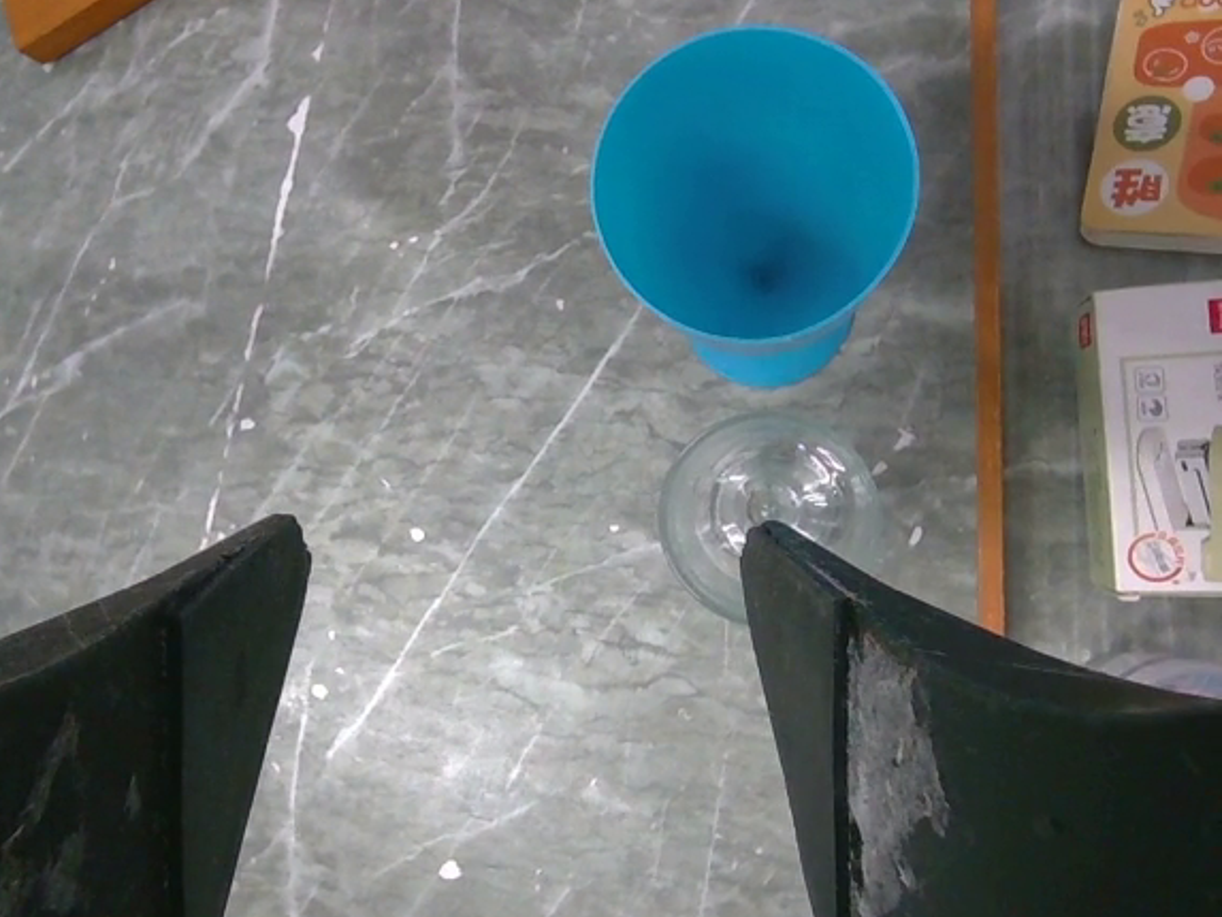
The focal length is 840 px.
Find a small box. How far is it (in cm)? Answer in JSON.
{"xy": [1148, 340], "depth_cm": 29.9}
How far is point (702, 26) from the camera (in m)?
0.39
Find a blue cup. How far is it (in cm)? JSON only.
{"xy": [756, 171], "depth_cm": 28.2}
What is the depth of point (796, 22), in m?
0.38
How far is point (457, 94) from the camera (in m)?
0.42
